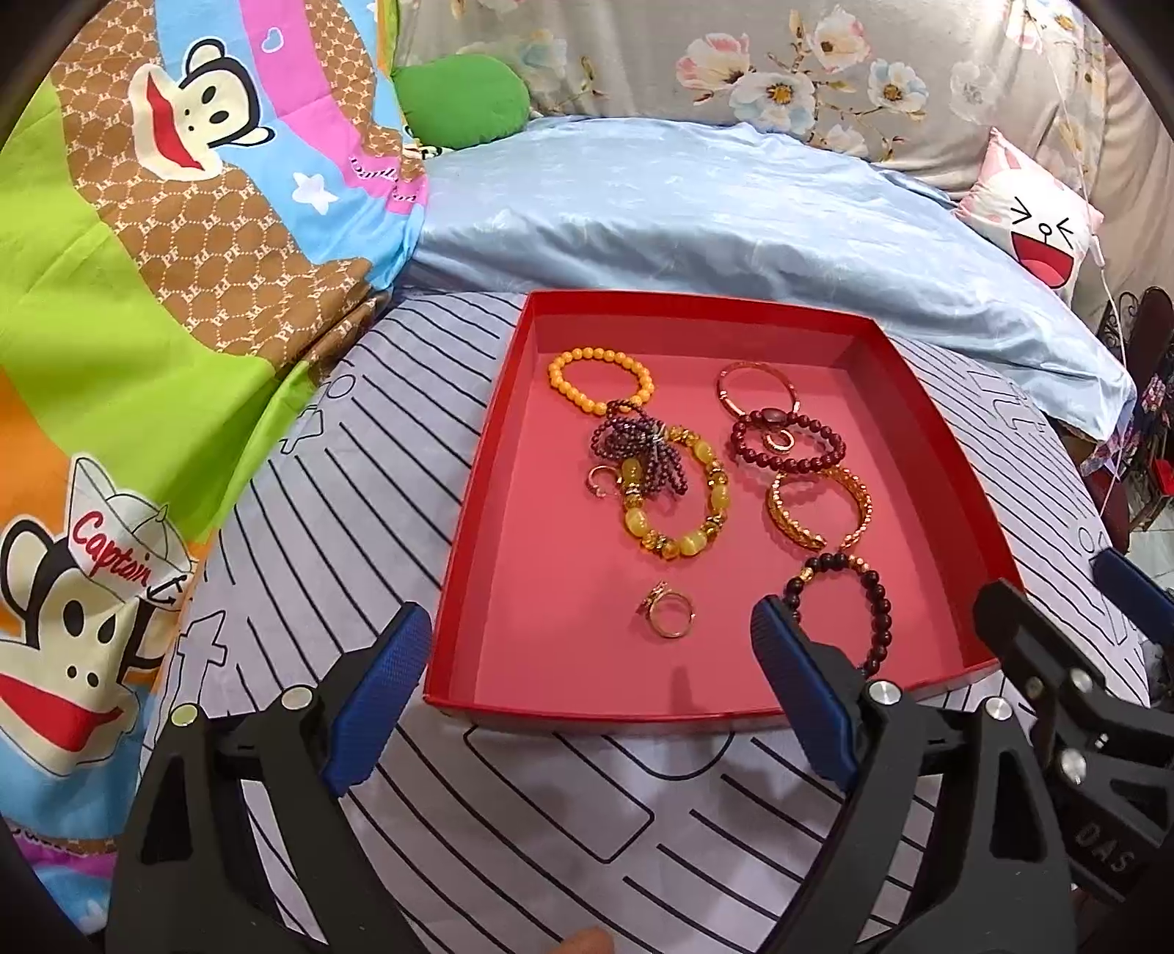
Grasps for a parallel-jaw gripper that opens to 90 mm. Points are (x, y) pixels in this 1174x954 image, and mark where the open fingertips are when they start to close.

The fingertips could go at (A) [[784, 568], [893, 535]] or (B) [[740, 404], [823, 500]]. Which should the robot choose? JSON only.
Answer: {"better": "B", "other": "slips"}

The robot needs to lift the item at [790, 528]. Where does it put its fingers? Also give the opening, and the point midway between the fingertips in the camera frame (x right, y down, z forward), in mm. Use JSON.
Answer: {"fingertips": [[755, 403], [820, 497]], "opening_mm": 75, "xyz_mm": [113, -18, 239]}

